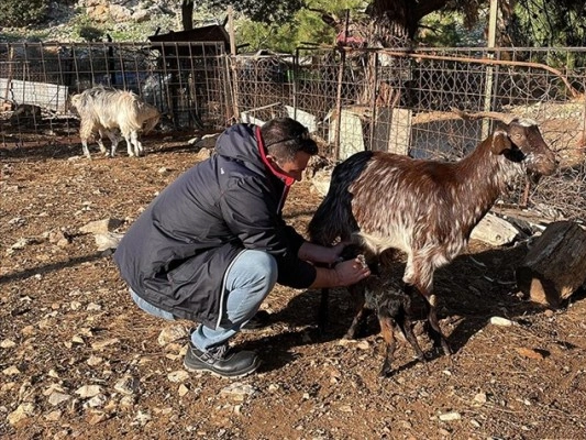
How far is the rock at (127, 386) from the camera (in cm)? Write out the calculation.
Opposite edges: (113, 386), (138, 386)
Physical size ≈ 11.9 cm
Size in pixels = 138 − 113 = 25 px
Focal length ≈ 720 px
Depth = focal length × physical size / size in pixels = 720 × 11.9 / 25 = 342.7 cm
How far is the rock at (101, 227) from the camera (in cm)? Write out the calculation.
Opposite edges: (78, 230), (123, 221)
Physical size ≈ 36.9 cm
Size in pixels = √((123 − 78)² + (230 − 221)²) = 46 px
Depth = focal length × physical size / size in pixels = 720 × 36.9 / 46 = 577.6 cm
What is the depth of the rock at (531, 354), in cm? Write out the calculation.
Opposite edges: (515, 350), (545, 356)
Physical size ≈ 16.2 cm
Size in pixels = √((545 − 515)² + (356 − 350)²) = 31 px
Depth = focal length × physical size / size in pixels = 720 × 16.2 / 31 = 376.3 cm
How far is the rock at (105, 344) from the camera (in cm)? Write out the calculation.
Opposite edges: (91, 347), (120, 340)
Physical size ≈ 15.4 cm
Size in pixels = √((120 − 91)² + (347 − 340)²) = 30 px
Depth = focal length × physical size / size in pixels = 720 × 15.4 / 30 = 369.6 cm
